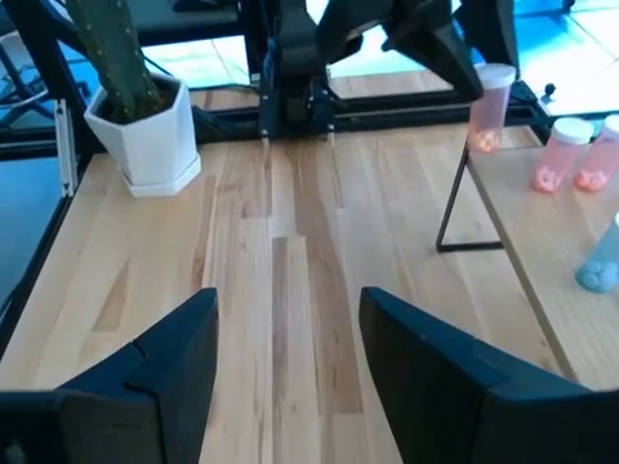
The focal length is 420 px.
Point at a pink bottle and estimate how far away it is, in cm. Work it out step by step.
Pixel: (573, 130)
Edges: (547, 192), (577, 119)
Span in pixels = sqrt((577 - 547)**2 + (192 - 119)**2) = 79 px
Actual span ~ 6.3 cm
Depth = focal length * actual span / span in pixels = 420 * 6.3 / 79 = 33.5 cm
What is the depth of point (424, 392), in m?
0.074
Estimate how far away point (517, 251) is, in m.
0.326
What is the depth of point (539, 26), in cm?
255.3
